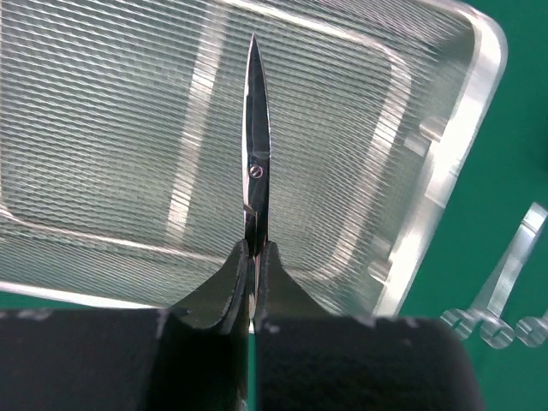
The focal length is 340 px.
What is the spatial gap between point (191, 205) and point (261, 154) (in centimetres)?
17.4

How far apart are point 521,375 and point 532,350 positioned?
3.7 cm

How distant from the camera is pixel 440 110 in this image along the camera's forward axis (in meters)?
0.23

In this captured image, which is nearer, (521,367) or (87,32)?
(87,32)

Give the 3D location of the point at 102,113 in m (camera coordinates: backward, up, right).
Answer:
(-0.260, 0.075, -0.132)

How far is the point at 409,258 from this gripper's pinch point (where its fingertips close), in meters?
0.14

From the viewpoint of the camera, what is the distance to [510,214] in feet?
1.06

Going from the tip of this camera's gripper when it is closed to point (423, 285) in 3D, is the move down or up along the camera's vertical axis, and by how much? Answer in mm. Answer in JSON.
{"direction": "down", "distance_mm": 61}

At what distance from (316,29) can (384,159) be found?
11.9cm

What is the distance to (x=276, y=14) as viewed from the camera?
0.25 meters

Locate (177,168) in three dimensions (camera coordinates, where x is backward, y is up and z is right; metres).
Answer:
(-0.279, 0.034, -0.078)

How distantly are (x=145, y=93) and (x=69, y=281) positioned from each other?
15.5 cm

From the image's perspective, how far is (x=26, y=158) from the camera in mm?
266

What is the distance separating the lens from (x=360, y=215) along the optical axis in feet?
1.01

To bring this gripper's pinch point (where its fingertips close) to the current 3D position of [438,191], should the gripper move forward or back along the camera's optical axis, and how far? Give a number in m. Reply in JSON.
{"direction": "forward", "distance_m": 0.081}

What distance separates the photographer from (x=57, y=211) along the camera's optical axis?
0.28m

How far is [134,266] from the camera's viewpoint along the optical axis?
0.981 ft

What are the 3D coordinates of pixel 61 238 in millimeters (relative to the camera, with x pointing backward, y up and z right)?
(-288, -25, -182)

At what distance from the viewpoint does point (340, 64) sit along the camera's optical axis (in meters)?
0.26

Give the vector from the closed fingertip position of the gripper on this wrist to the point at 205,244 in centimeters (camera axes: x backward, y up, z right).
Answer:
(-15.5, -1.5, -5.5)

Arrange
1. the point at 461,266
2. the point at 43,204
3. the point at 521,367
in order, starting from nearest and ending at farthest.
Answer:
the point at 43,204 < the point at 461,266 < the point at 521,367

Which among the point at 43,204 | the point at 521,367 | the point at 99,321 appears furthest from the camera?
the point at 521,367

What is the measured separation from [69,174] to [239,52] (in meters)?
0.17

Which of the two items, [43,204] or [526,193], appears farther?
[526,193]

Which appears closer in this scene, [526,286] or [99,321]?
[99,321]

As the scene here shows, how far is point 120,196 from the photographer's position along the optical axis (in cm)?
28.3

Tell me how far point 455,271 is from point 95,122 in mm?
360
